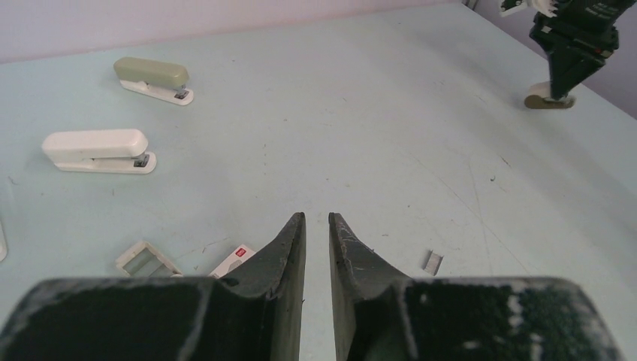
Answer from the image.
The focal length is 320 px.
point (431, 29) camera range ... 68.0 cm
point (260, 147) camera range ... 41.8 cm
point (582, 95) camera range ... 59.3 cm
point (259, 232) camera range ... 34.4 cm
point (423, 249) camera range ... 35.5 cm
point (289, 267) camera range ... 8.6 cm
